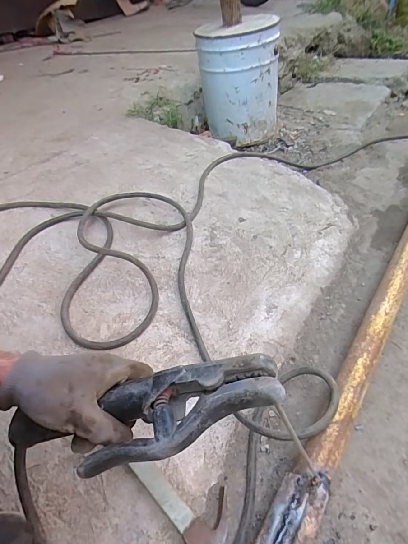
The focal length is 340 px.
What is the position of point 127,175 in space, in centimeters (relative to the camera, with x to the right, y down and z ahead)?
(-21.2, -26.8, 93.5)

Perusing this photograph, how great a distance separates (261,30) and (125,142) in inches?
25.06

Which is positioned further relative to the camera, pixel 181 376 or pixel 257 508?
pixel 257 508

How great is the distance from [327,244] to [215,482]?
583 mm

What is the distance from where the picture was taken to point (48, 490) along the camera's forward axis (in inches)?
17.85

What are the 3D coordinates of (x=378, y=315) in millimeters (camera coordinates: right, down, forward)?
(320, 81, 621)

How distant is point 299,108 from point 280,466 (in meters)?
1.695

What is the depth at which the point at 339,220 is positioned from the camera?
90.8 centimetres

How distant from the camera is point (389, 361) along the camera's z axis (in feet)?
2.075

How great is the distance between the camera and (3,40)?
2.173 m

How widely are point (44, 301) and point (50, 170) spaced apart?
17.78 inches

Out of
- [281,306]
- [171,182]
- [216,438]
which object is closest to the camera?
[216,438]

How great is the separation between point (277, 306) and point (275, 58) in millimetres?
1004

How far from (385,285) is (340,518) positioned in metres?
0.419

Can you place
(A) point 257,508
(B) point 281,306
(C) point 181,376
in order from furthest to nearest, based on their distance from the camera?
1. (B) point 281,306
2. (A) point 257,508
3. (C) point 181,376

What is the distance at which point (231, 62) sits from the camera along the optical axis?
118.7 centimetres

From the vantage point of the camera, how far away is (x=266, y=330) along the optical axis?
2.153 feet

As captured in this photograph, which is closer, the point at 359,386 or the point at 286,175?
the point at 359,386

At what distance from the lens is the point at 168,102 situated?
1351 millimetres

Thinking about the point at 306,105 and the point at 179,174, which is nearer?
the point at 179,174

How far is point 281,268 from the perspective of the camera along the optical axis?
748mm

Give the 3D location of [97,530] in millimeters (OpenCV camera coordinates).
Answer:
(-137, 332, 434)

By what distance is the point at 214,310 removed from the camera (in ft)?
2.158
